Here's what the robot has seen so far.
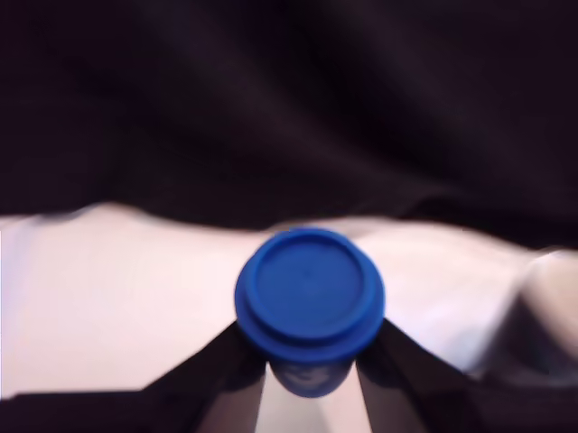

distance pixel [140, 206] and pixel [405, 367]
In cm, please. 23.4cm
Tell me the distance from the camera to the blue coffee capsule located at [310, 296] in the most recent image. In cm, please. 8.6cm
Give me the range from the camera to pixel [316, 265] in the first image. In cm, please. 9.0cm
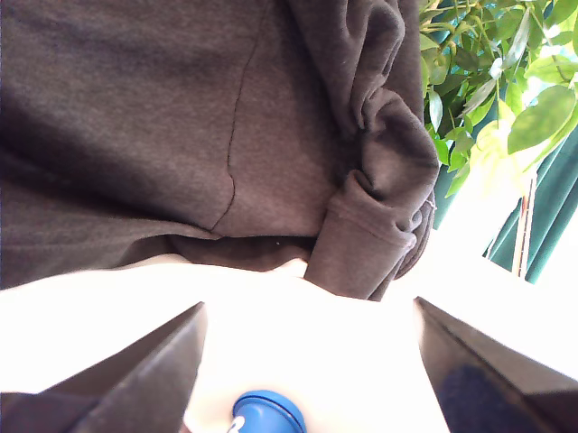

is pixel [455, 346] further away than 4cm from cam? Yes
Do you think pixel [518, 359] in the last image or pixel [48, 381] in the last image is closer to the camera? Pixel [518, 359] in the last image
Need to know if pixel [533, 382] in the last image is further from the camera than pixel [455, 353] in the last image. No
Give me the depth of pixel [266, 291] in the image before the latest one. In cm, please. 8.7cm
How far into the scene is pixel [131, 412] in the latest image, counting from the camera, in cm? 8.6cm
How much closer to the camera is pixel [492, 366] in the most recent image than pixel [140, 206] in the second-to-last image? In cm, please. 19.3cm
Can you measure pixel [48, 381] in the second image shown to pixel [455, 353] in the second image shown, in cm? 20.3cm
